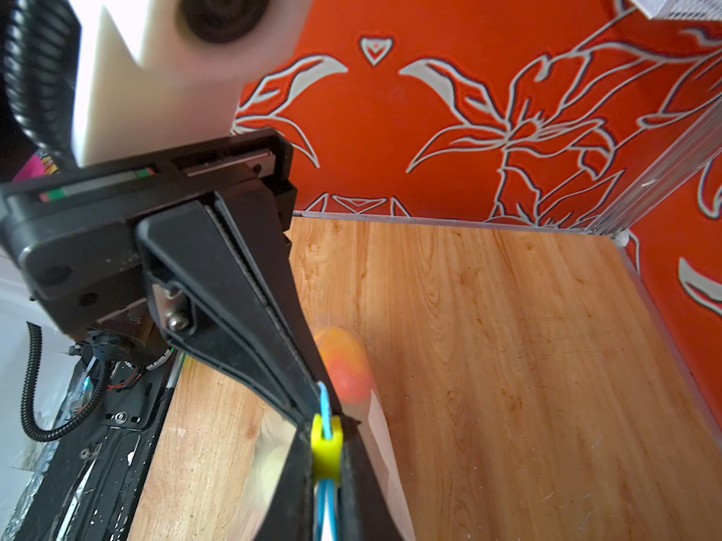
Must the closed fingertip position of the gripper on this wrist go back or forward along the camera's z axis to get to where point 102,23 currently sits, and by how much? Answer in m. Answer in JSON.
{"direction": "back", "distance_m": 0.043}

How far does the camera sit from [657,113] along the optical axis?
483 mm

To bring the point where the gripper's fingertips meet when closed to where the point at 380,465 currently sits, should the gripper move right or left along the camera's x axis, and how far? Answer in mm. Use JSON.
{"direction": "right", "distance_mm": 21}

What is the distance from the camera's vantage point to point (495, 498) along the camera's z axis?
1.259 ft

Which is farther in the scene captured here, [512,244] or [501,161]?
[512,244]

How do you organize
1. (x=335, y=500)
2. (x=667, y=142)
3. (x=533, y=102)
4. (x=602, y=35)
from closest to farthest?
(x=335, y=500)
(x=602, y=35)
(x=533, y=102)
(x=667, y=142)

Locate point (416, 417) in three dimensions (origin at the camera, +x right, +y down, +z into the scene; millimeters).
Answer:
(70, 181, 418)

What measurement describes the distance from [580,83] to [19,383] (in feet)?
2.842

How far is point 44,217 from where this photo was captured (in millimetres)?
71

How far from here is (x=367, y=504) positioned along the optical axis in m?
0.064

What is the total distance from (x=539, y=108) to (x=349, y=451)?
1.788 feet

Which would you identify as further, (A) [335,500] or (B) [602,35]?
(B) [602,35]

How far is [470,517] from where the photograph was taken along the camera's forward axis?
1.217 feet

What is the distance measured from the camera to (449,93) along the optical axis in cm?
45.2

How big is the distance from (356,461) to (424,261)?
19.25 inches

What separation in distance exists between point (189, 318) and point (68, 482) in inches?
16.38

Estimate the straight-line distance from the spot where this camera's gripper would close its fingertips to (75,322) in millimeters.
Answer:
94

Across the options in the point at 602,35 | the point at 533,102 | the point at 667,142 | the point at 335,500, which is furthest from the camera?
the point at 667,142

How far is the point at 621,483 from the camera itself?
40.9 cm

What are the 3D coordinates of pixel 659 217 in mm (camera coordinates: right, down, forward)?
(498, -84, 573)

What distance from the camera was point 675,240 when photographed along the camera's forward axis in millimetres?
546

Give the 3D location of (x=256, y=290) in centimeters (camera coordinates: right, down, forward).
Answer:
(-3.3, 0.6, 9.2)

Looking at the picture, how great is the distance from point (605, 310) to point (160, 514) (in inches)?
26.66

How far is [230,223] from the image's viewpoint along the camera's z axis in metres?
0.095

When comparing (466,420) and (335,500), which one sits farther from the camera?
(466,420)

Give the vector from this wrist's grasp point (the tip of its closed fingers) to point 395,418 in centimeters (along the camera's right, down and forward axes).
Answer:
(5.6, 13.5, 31.9)

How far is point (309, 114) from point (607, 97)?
42.5cm
